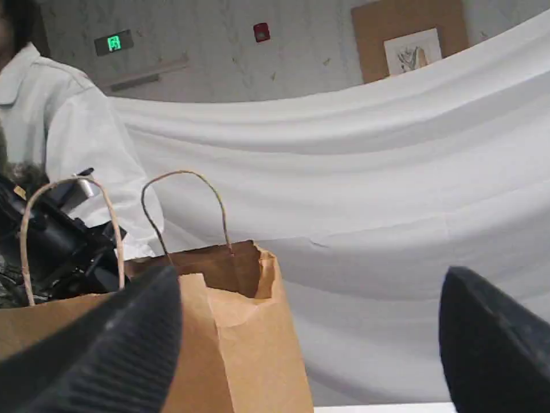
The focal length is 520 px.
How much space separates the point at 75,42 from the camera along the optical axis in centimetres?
472.3

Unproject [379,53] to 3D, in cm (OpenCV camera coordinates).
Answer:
(73.6, -107.6, 357.7)

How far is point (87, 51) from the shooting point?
469.2 cm

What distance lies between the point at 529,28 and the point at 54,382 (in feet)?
3.777

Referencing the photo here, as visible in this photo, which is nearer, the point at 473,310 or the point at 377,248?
the point at 473,310

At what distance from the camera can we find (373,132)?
1207 millimetres

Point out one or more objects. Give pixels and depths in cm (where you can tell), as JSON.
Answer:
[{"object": "person", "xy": [35, 121], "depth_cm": 98.1}, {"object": "bag", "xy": [235, 345]}]

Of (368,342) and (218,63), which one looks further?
(218,63)

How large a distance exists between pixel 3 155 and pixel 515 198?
1.028 m

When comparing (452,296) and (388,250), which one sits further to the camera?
(388,250)

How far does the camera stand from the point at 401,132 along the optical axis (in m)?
1.178

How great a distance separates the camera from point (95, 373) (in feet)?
0.267

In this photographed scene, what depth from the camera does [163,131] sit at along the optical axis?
1.438m

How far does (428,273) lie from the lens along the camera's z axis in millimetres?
1183

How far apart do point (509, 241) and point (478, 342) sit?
1.123m

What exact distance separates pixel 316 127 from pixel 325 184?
14.3 cm

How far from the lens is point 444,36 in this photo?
3.394m

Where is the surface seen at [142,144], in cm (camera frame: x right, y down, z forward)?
(-36.3, -17.1, 146.0)
